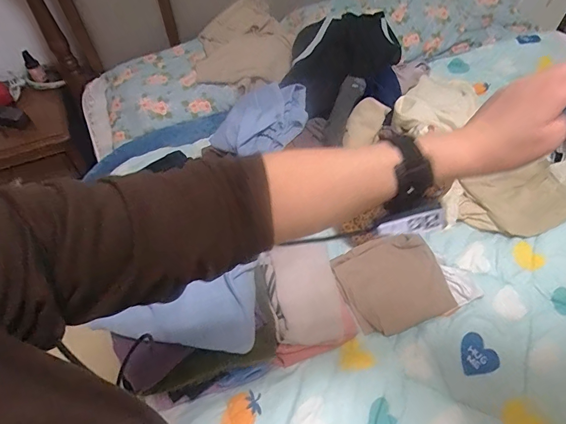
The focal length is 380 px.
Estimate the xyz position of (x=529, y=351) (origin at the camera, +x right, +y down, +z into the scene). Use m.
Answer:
(0.548, 0.311, 0.845)

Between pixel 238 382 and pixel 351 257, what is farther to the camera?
pixel 351 257

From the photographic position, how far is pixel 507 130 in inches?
12.54

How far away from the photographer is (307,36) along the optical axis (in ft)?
3.872

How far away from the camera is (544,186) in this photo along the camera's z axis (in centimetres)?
102.0

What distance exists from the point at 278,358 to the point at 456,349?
40.3cm

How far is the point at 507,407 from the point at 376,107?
0.753m

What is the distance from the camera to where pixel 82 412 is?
0.704ft

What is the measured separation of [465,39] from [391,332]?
110.6 centimetres

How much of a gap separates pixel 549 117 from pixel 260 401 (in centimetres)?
74.5

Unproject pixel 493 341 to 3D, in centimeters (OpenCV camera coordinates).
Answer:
(47.5, 29.1, 85.4)

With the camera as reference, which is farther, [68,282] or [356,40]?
[356,40]

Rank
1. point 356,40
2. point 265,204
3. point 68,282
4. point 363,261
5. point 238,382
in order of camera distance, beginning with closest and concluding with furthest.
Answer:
1. point 68,282
2. point 265,204
3. point 238,382
4. point 363,261
5. point 356,40

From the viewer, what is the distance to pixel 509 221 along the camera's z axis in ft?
3.296

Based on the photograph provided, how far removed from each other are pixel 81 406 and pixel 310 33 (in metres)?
1.186

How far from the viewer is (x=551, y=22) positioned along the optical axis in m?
1.649

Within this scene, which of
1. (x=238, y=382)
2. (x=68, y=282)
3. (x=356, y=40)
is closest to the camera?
(x=68, y=282)

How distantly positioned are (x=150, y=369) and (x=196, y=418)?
18.6 centimetres

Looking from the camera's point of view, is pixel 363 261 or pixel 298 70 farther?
pixel 298 70

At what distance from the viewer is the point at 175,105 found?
1.183m

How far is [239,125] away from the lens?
103.3 cm

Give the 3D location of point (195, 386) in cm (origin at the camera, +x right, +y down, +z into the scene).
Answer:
(-17.6, 35.3, 76.5)

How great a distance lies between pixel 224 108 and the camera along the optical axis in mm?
1184
